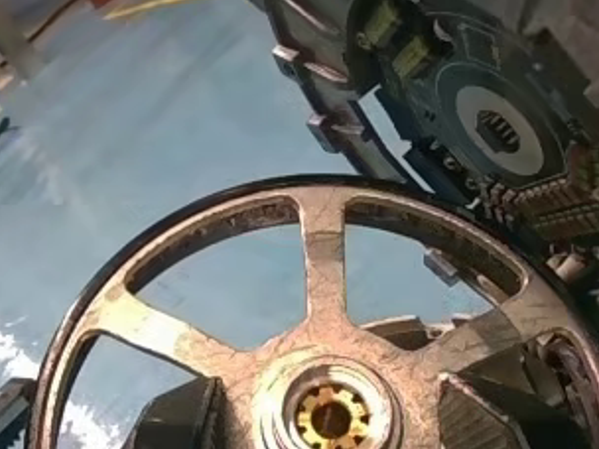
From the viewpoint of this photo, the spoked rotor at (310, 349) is 10.2 cm away.
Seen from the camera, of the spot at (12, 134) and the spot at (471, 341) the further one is the spot at (12, 134).
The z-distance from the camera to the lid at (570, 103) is 9.2 cm.
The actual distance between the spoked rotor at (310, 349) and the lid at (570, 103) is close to 4.3 cm.
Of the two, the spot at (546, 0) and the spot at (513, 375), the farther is the spot at (513, 375).
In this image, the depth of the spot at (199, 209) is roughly 11.1 cm.
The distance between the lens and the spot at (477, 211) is 11.5 cm.
